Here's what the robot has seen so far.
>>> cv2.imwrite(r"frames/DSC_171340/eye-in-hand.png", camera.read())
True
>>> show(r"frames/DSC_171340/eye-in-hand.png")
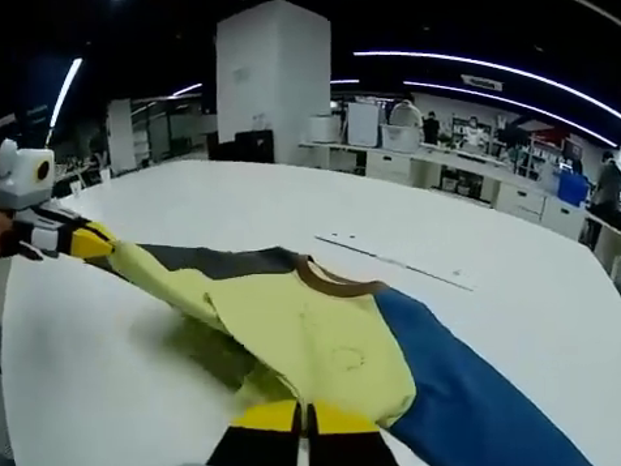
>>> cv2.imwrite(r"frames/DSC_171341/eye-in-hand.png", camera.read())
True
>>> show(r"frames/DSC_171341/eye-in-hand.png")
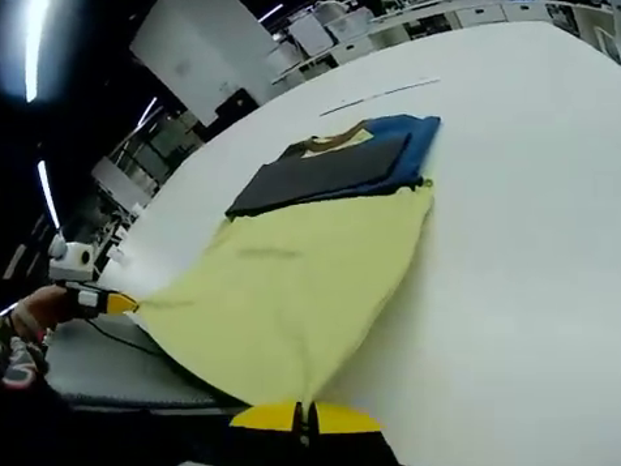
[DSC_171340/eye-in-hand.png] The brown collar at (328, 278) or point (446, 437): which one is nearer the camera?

Point (446, 437) is closer.

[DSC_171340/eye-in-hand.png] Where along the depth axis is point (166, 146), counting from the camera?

5404 mm, roughly.

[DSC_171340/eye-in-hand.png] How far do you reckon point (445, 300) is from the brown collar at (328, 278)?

roughly 166 mm

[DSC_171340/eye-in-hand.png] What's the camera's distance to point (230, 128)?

The camera is 2922 mm from point (230, 128).

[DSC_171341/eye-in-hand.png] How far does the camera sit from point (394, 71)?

It's 600 mm away.

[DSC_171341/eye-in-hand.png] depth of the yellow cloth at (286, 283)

Somewhere near 232 mm.

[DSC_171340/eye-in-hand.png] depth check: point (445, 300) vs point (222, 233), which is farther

Point (222, 233) is further.

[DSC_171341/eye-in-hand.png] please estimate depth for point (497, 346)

It's 123 mm away.

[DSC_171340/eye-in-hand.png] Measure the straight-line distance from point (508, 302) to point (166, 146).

Best guess: 6520 mm.

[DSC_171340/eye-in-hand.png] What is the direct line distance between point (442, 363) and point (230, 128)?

Looks like 3186 mm.

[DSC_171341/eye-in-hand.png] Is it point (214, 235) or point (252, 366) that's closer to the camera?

The closer one is point (252, 366).

